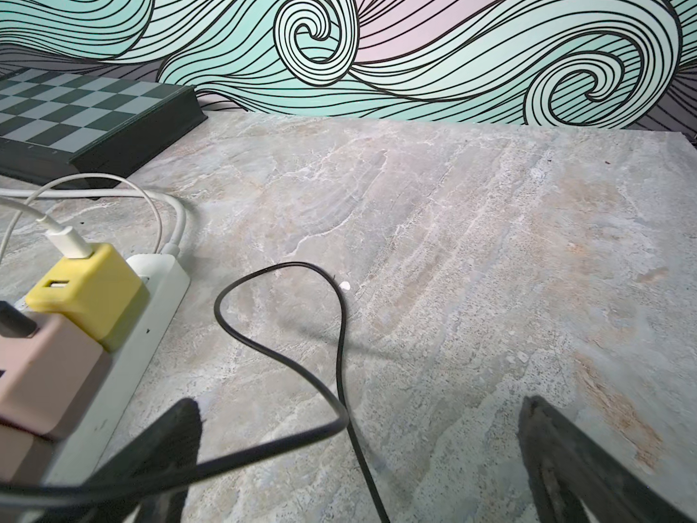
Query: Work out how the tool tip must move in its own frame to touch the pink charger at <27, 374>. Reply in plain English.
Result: You'd move 14.3 centimetres left, 2.7 centimetres down and 3.6 centimetres forward.
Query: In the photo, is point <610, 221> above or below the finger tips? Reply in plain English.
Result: Point <610, 221> appears above the finger tips in the photo.
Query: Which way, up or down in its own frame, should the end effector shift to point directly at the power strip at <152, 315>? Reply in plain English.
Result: In the gripper's own frame, the vertical direction toward the power strip at <152, 315> is down.
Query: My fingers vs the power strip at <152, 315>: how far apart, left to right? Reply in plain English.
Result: Just about 13.4 centimetres left.
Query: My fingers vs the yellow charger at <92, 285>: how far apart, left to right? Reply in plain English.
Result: Just about 14.2 centimetres left.
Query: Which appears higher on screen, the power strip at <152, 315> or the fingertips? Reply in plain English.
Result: In the picture, the power strip at <152, 315> appears higher than the fingertips.
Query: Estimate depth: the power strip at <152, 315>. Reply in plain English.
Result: Approximately 21.5 centimetres.
